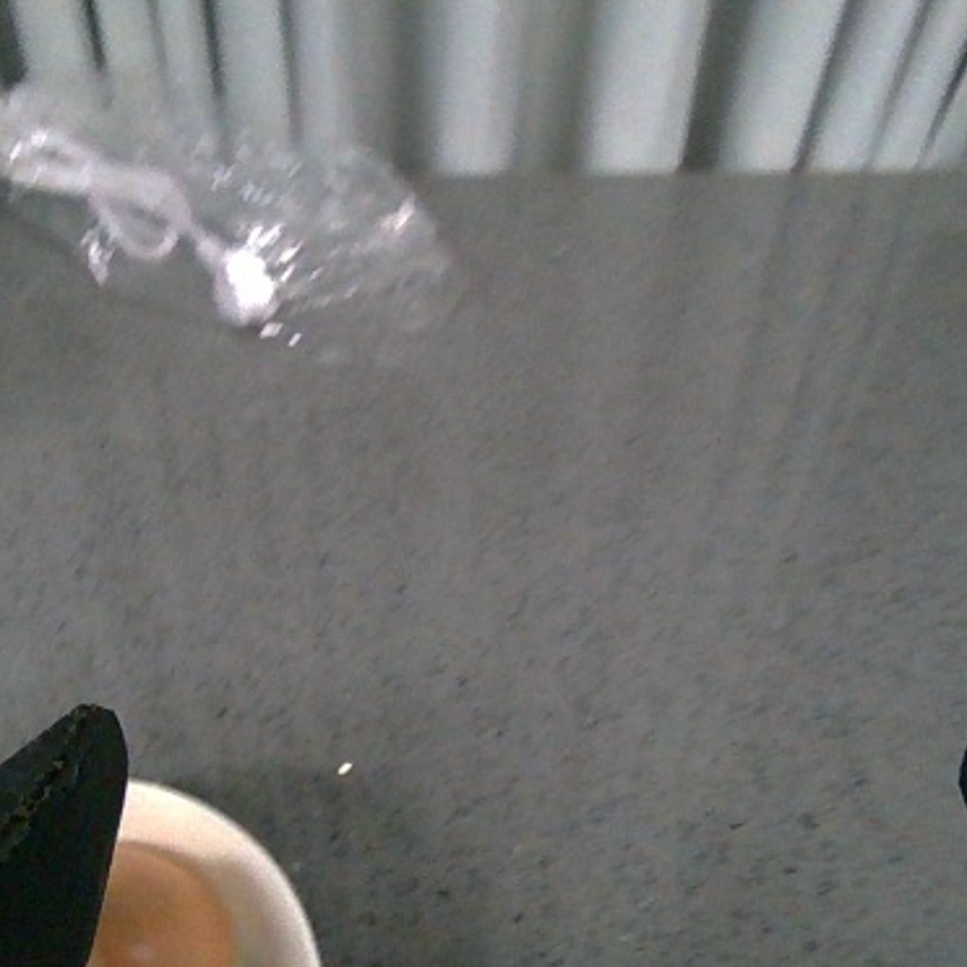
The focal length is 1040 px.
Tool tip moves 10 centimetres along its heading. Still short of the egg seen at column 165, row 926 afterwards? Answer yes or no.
No

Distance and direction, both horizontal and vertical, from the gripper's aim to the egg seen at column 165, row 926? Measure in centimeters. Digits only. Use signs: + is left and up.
(6.7, -12.3)

